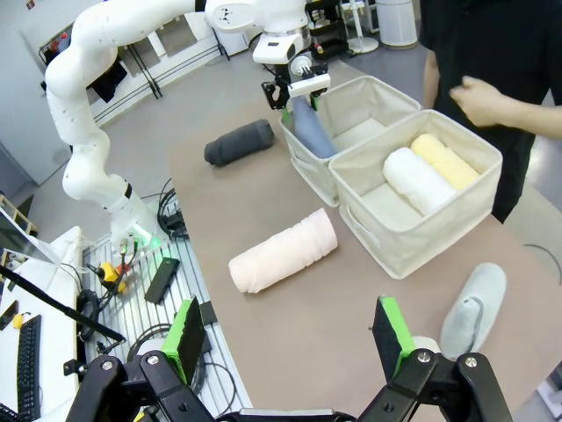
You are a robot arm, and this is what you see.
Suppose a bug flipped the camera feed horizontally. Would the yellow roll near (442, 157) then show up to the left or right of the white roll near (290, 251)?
left

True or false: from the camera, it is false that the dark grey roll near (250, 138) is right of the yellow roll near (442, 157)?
true

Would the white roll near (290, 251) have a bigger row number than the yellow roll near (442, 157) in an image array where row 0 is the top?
yes

